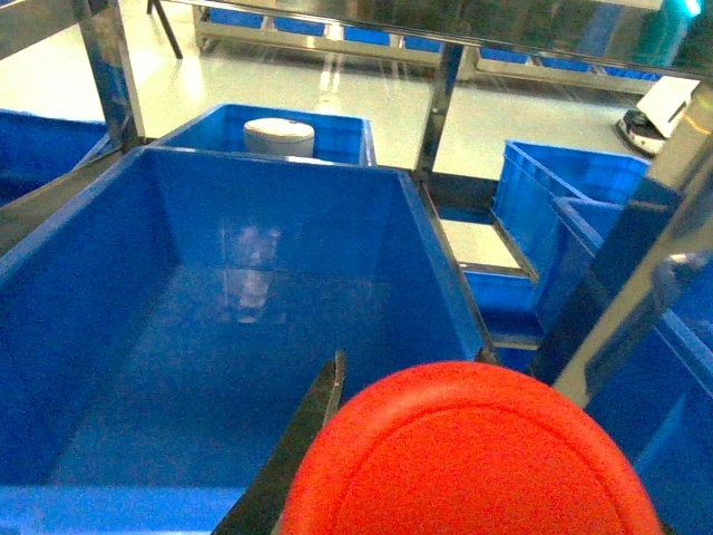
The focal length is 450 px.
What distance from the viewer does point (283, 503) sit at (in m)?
0.063

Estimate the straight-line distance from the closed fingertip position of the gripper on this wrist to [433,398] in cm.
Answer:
2.9

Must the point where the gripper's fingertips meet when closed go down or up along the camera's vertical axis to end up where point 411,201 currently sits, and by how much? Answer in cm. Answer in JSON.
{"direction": "up", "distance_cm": 11.2}

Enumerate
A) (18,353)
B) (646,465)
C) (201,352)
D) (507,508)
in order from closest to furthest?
(507,508) → (18,353) → (646,465) → (201,352)

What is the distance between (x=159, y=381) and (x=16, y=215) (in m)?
0.424

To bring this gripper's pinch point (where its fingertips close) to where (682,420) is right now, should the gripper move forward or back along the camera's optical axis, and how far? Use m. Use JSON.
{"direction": "forward", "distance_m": 0.262}

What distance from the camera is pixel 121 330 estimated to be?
50.5 cm

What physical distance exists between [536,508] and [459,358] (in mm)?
260

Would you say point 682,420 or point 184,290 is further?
point 184,290

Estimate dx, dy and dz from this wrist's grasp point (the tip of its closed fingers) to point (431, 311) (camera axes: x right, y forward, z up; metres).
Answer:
(0.048, 0.294, -0.008)

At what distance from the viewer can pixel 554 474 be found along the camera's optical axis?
6.4 cm

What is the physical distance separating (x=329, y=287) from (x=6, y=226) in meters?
0.484

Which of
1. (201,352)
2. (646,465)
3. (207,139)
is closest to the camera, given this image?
(646,465)

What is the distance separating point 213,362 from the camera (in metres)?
0.507

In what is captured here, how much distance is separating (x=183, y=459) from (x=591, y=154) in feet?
3.353

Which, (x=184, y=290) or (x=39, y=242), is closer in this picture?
(x=39, y=242)

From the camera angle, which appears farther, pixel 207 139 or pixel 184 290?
pixel 207 139

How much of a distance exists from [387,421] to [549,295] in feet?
2.027

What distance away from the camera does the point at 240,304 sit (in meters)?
0.596

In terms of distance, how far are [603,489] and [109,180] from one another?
53.4 cm

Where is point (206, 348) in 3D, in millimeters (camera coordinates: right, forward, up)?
(-187, 524, -84)

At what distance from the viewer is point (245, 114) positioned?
967 mm

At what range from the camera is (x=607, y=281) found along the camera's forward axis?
0.949 feet

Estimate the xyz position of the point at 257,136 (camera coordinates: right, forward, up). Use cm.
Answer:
(-21.4, 88.0, 27.5)

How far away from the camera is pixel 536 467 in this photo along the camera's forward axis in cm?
6.5

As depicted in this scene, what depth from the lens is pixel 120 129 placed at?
926mm

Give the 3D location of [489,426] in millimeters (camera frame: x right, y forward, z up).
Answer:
(20, 75, -25)
